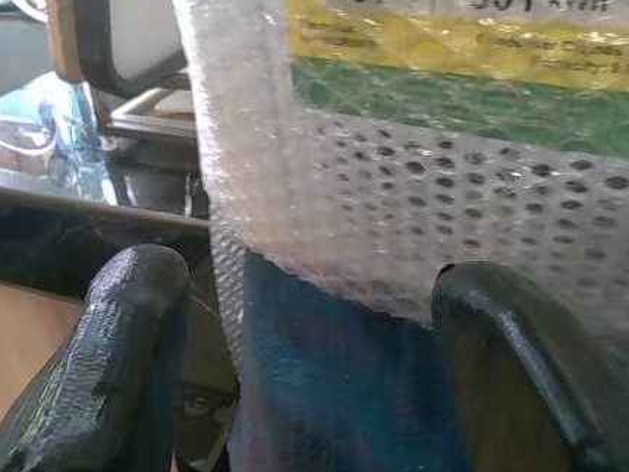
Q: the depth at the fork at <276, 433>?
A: fork not found
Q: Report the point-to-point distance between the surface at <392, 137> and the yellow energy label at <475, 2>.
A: ~0.035 m
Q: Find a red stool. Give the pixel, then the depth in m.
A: not found
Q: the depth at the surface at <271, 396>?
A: ~0.223 m
